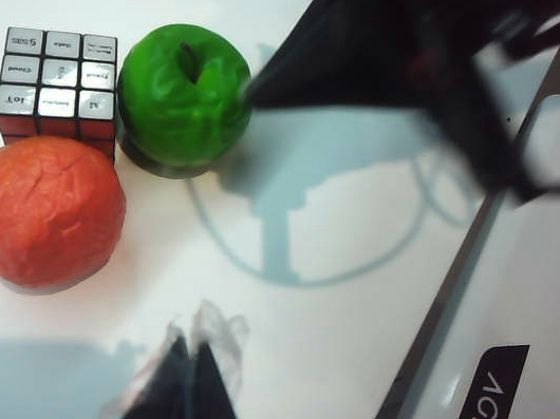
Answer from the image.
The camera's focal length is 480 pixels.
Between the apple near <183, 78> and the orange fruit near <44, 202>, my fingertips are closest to the orange fruit.
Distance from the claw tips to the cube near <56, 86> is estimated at 18.9 centimeters.
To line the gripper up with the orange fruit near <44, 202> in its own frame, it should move 7.3 centimeters left and 3.3 centimeters down.
